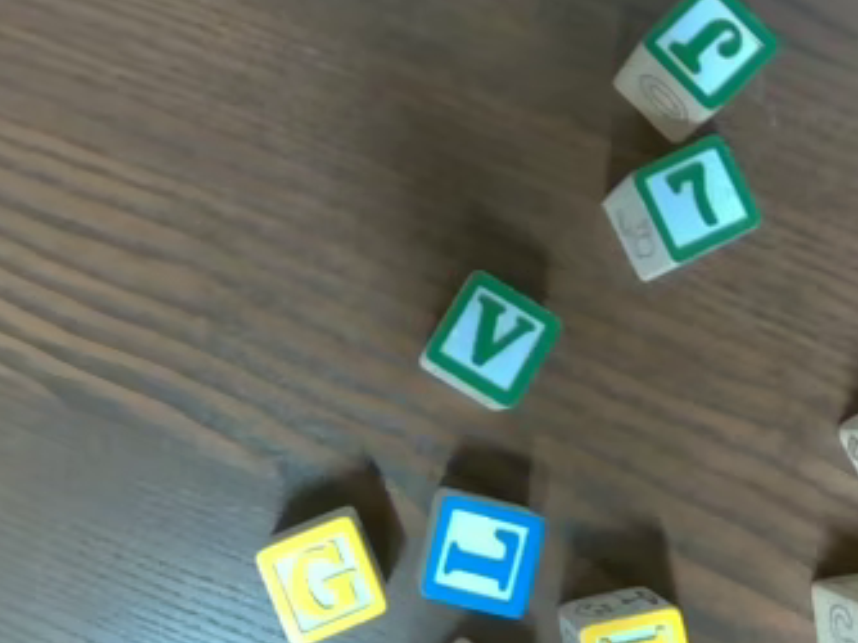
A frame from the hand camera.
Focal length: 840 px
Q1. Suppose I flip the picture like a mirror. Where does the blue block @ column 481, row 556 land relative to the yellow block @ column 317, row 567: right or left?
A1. left

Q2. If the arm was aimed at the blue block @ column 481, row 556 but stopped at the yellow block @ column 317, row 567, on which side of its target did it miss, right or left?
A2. left

